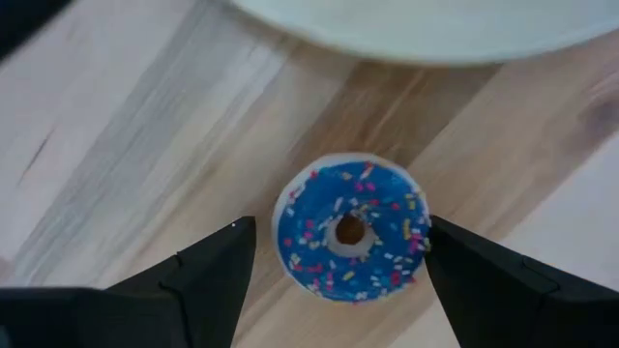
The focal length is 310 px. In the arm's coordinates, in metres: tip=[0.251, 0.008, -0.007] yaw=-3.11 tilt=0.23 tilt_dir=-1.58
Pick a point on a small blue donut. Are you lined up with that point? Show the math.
Small blue donut: pixel (350, 241)
Going straight down, the gripper lands at: (340, 231)
Error right in the image: about 0.001 m
Error up in the image: about 0.001 m
Image right, in the arm's axes = (cos(yaw), sin(yaw)) = (cos(-3.11), sin(-3.11)) = (-1.000, -0.032)
Image up, in the arm's axes = (-sin(yaw), cos(yaw)) = (0.032, -1.000)
Move = error right * image right + error up * image up = 0.001 * (-1.000, -0.032) + 0.001 * (0.032, -1.000) = (-0.001, -0.001) m
Target = tip + move = (0.251, 0.008) + (-0.001, -0.001) = (0.250, 0.007) m
Distance to move = sqrt((-0.001)^2 + (-0.001)^2) = 0.001 m
Lined up (within 0.02 m)? 0.001 < 0.02, so yes
